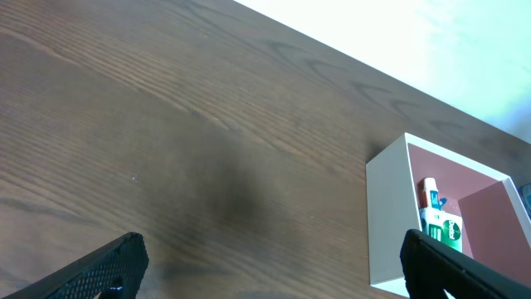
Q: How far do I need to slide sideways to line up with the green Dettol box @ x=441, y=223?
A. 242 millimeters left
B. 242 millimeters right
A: B.
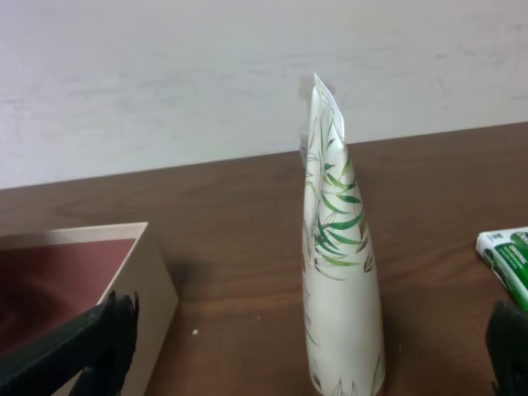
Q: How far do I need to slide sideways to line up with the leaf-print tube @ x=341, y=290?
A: 15 millimeters right
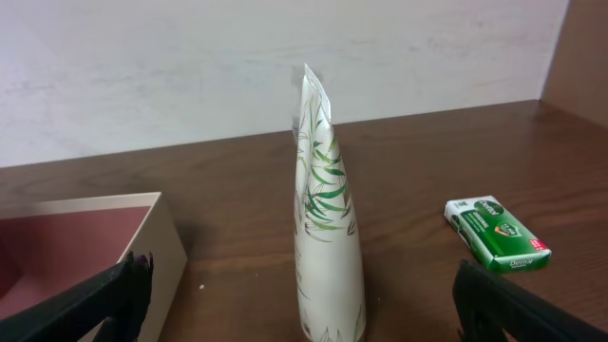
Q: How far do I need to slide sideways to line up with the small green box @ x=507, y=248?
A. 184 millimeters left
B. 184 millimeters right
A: B.
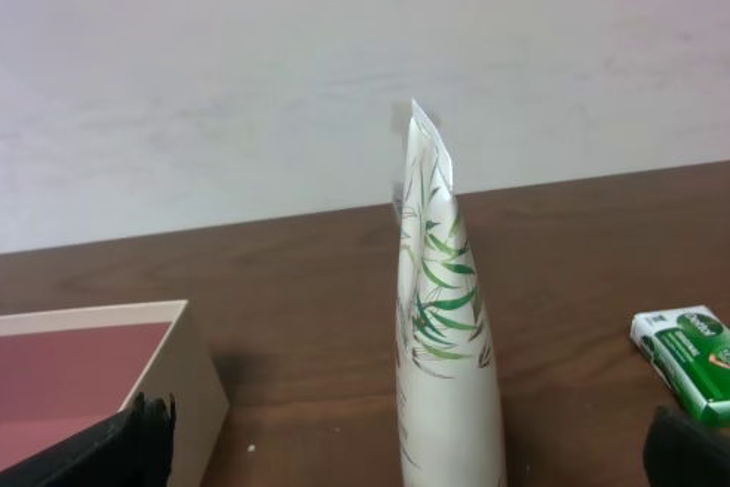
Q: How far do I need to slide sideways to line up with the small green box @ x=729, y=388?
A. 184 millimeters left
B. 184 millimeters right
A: B.
